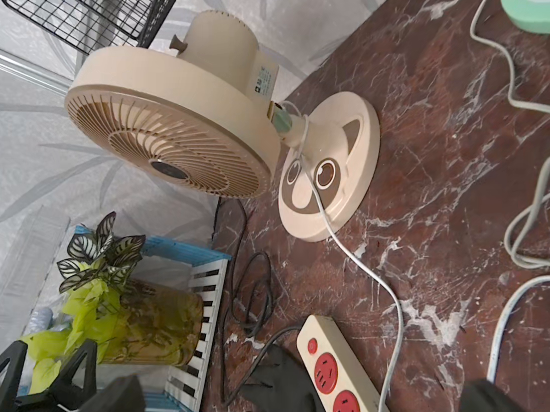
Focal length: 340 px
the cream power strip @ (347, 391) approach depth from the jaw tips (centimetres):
15.1
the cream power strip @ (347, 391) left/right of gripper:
right
